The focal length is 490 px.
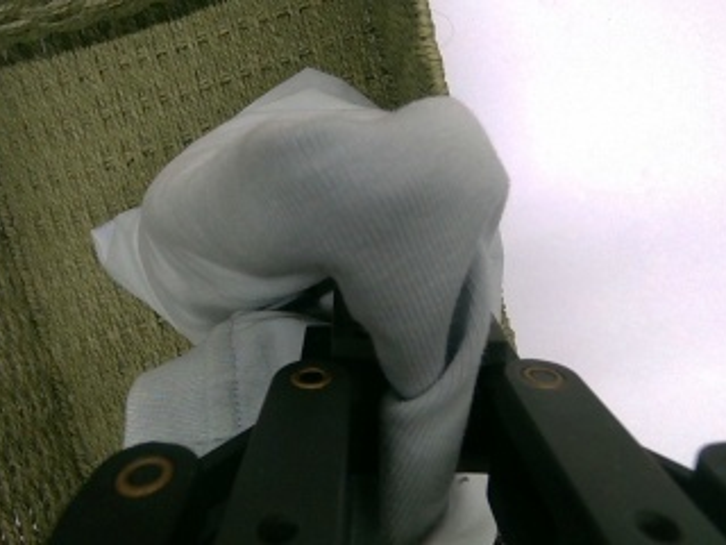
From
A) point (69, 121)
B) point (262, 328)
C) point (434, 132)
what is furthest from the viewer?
point (69, 121)

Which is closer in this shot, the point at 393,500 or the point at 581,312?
the point at 393,500

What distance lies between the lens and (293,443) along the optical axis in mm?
61

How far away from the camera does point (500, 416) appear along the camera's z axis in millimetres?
73

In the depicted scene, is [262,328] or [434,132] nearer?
[434,132]

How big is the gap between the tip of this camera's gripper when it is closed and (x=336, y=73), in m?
0.21

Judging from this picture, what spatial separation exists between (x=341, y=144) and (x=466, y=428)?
5.1 cm

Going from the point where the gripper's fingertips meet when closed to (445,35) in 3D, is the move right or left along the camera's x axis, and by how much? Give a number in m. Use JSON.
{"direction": "right", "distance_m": 0.044}

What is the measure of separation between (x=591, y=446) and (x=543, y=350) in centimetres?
26.9

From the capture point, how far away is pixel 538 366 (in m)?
0.08

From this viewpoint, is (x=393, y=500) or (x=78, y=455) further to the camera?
(x=78, y=455)

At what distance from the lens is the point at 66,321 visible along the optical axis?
0.958 feet

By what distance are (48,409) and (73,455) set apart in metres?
0.03

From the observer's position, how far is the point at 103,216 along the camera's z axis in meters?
0.29

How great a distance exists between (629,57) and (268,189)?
1.014 feet

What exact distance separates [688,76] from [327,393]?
1.109ft

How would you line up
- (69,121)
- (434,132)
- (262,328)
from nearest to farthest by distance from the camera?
1. (434,132)
2. (262,328)
3. (69,121)

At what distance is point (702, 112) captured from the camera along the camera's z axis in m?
0.31

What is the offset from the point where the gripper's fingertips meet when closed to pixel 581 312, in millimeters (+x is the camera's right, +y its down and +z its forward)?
(131, 17, 199)

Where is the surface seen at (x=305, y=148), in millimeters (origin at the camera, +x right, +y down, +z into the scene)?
(-9, -18, 73)

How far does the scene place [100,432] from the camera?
11.73 inches

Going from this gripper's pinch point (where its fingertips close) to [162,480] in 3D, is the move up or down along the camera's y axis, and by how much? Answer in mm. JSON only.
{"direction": "down", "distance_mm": 17}

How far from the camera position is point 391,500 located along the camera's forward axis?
8.2cm

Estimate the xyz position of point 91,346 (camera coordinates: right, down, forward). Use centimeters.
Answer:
(-16.6, 4.5, 29.4)

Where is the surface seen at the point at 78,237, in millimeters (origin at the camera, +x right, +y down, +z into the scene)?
(-172, -21, 289)

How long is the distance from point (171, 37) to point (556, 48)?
230 mm

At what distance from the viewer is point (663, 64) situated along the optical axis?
0.997 feet
